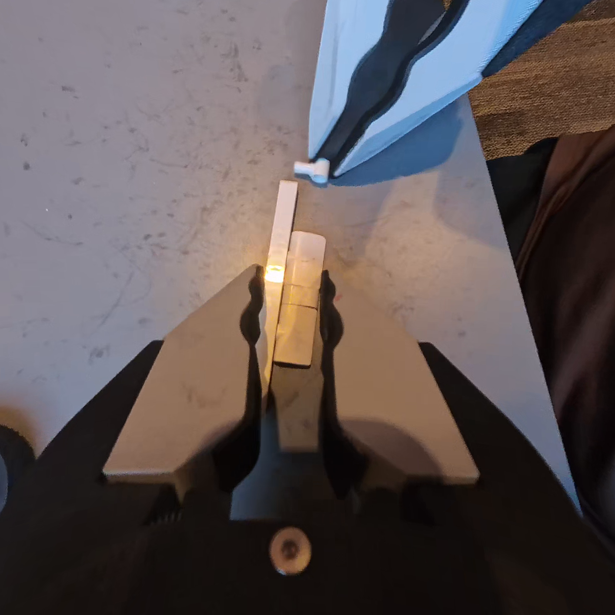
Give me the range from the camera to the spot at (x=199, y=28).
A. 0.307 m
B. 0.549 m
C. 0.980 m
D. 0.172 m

D. 0.172 m

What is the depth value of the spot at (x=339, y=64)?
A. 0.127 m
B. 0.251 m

A. 0.127 m

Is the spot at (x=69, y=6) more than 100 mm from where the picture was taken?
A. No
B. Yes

B. Yes

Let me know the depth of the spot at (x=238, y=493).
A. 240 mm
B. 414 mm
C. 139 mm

C. 139 mm

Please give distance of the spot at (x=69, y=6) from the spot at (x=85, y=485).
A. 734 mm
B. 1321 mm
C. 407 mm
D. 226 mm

D. 226 mm

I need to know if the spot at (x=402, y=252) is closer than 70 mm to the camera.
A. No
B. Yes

A. No

